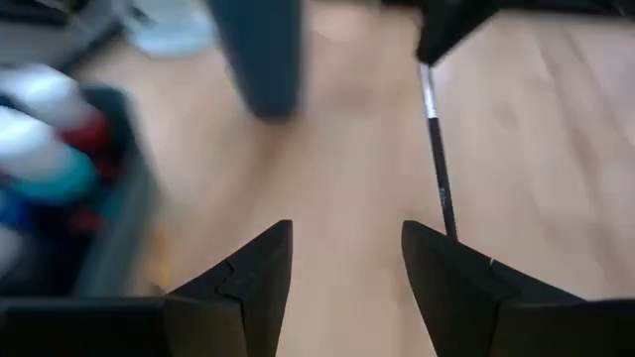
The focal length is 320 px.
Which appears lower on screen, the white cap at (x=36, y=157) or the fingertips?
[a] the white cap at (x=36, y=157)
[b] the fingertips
[b]
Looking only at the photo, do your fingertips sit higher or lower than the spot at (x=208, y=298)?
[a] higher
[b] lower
[a]
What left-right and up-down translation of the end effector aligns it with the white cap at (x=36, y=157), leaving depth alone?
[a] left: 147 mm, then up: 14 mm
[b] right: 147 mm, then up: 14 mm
[a]
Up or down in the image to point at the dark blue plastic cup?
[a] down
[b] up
[b]
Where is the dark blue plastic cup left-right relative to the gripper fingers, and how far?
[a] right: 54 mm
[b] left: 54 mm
[b]
